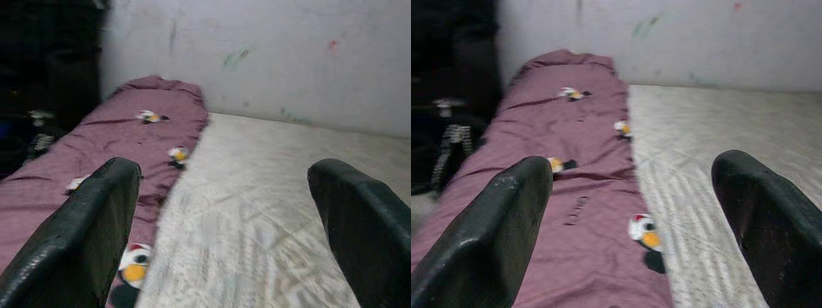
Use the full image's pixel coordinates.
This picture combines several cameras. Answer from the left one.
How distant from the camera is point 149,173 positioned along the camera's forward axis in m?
0.78

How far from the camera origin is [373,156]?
1.06 metres

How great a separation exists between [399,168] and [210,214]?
0.80 metres

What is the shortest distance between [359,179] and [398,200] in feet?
0.04

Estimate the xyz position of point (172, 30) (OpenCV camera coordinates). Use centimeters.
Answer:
(-15.1, -56.0, 122.1)

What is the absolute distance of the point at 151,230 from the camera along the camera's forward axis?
0.60 meters

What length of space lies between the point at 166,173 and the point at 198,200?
5.54 inches

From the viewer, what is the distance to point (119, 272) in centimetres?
49.2

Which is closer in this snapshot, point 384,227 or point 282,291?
point 384,227

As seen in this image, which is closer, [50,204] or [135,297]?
[135,297]

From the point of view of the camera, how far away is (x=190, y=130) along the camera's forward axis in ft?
3.46

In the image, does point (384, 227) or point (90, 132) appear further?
point (90, 132)

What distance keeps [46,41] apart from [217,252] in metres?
0.93

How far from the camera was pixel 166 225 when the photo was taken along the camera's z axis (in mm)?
636

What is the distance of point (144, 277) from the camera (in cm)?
50.9

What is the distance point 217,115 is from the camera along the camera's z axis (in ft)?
4.29

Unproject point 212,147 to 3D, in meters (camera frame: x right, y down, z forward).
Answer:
(0.028, -0.014, 1.011)
